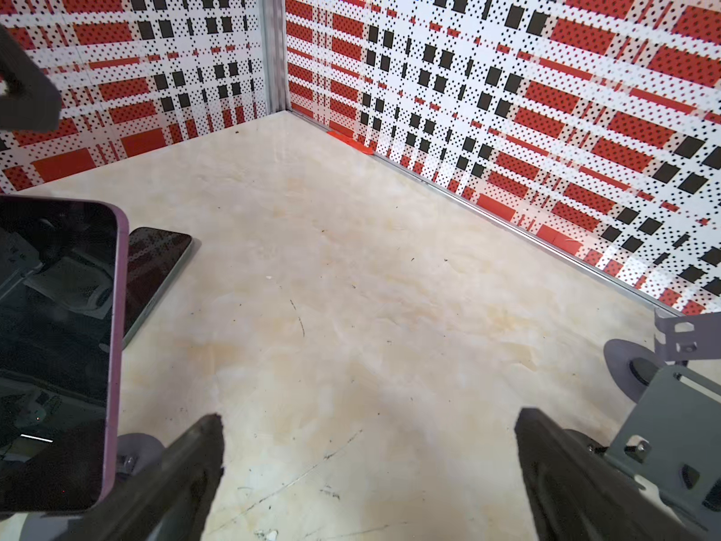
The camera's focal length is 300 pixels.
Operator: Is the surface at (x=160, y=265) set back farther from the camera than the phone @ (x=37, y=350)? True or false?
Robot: True.
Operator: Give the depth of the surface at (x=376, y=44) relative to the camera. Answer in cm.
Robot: 52.1
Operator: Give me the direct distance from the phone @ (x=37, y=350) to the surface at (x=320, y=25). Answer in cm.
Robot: 62.7
